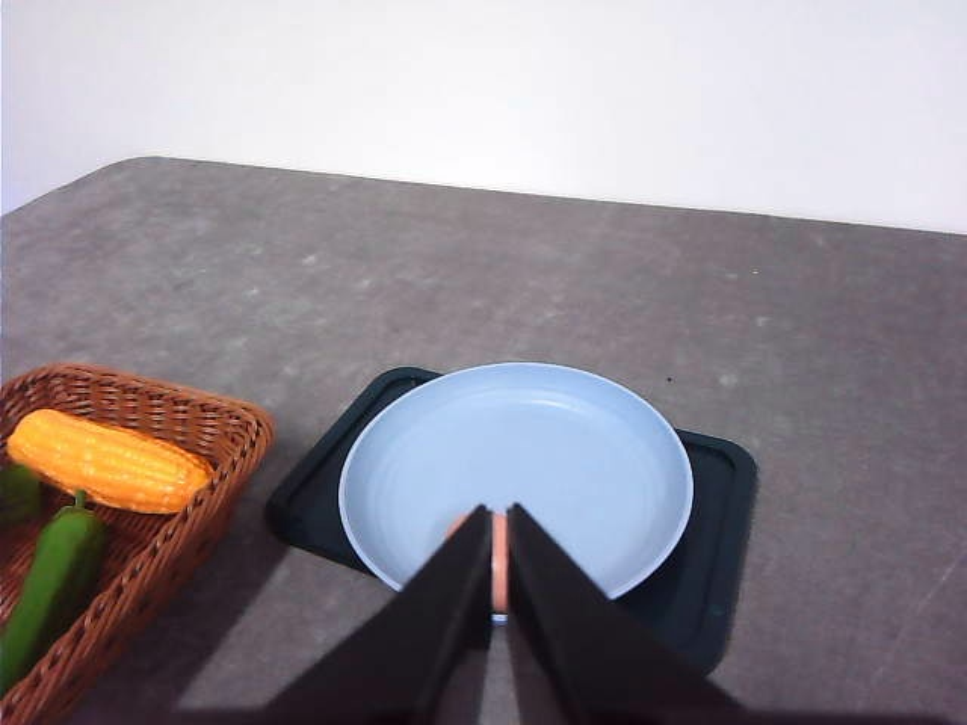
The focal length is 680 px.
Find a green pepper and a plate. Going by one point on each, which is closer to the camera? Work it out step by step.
Green pepper: pixel (18, 482), depth: about 39.5 cm
Plate: pixel (552, 438), depth: about 44.0 cm
Depths: 39.5 < 44.0
Closer: green pepper
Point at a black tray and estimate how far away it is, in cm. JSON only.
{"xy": [683, 603], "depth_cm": 34.8}
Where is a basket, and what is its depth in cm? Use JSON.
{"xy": [156, 550], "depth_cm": 32.5}
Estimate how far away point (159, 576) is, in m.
0.324
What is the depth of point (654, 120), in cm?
68.7
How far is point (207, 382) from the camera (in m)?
0.528
